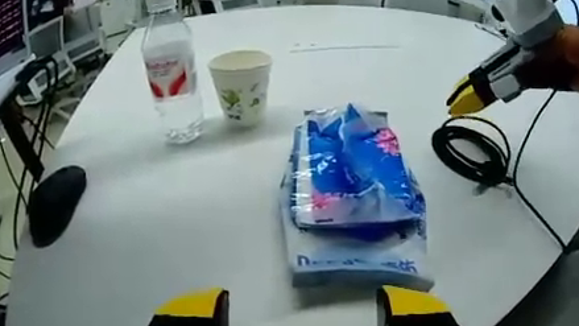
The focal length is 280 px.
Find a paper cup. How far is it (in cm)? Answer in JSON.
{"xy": [238, 71], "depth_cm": 27.5}
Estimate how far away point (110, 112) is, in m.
0.367
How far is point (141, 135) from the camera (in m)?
0.321
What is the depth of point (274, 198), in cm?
25.1
